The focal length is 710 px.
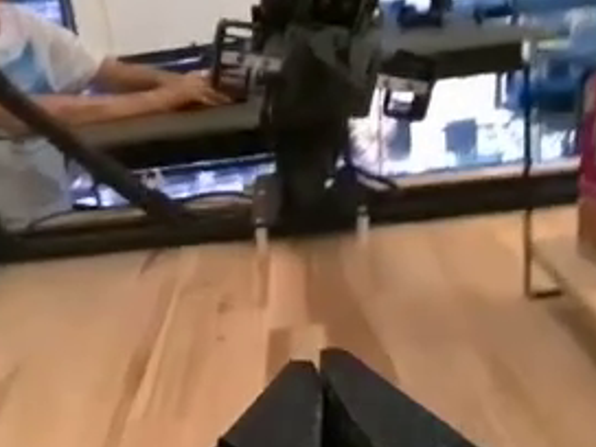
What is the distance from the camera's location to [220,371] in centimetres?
50.0

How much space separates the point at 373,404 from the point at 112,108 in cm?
122.6

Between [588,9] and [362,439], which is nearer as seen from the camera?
[362,439]

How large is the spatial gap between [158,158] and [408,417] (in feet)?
3.537

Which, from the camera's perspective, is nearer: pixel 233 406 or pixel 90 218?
pixel 233 406

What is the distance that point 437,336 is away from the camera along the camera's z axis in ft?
1.701

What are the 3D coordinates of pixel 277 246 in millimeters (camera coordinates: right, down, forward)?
(-23, 24, 742)

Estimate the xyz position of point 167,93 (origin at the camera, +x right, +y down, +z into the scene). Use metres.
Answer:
(-0.233, -0.231, 1.265)

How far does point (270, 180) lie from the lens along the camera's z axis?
2.639 ft

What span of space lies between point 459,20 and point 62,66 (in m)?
0.857

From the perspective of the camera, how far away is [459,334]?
51.9 cm

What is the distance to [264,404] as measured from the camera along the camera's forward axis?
0.081m

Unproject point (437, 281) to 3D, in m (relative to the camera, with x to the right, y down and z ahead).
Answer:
(0.117, 0.050, 0.614)

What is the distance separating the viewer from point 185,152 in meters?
1.123

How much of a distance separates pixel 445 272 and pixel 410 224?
14.3cm

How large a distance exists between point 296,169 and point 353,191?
0.221ft

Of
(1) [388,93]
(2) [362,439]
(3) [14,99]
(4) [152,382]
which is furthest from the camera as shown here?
(3) [14,99]

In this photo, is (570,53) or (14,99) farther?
(570,53)

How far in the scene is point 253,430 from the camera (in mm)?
75

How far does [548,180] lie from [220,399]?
1.659 ft

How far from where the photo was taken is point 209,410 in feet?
1.478

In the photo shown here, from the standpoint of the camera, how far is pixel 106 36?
9.921 ft

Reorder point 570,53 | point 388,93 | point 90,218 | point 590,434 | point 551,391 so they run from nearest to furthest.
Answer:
1. point 590,434
2. point 551,391
3. point 388,93
4. point 90,218
5. point 570,53
